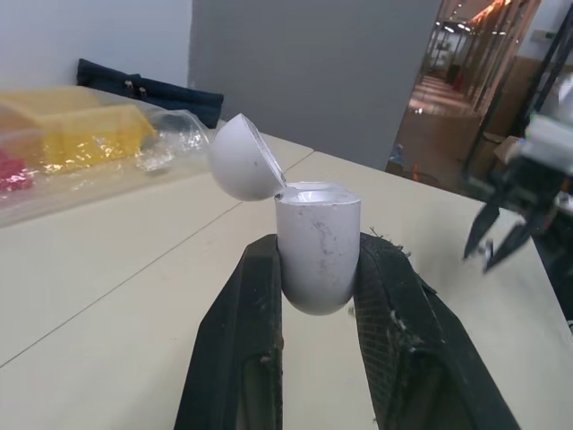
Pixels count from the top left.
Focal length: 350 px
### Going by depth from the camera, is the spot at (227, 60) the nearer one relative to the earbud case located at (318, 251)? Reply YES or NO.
NO

